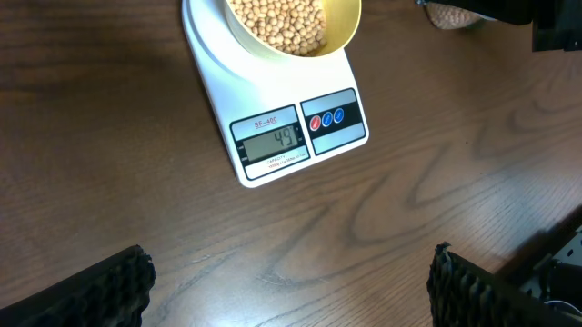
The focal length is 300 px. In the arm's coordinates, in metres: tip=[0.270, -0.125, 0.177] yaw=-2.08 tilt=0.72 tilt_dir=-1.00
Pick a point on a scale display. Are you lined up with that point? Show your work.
Scale display: pixel (272, 141)
Where the gripper would land if lowered vertically: (212, 231)
Error right in the image ≈ 0.049 m
Error up in the image ≈ 0.083 m
Image right, in the arm's axes = (cos(yaw), sin(yaw)) = (cos(-2.08), sin(-2.08)) = (-0.487, -0.873)
Image up, in the arm's axes = (-sin(yaw), cos(yaw)) = (0.873, -0.487)
Move = error right × image right + error up × image up = 0.049 × (-0.487, -0.873) + 0.083 × (0.873, -0.487) = (0.049, -0.083) m
New position = tip + move = (0.270, -0.125) + (0.049, -0.083) = (0.319, -0.208) m
Length of the move = √(0.049² + (-0.083)²) = 0.096 m
Lined up (within 0.02 m)? 0.096 ≥ 0.02, so no
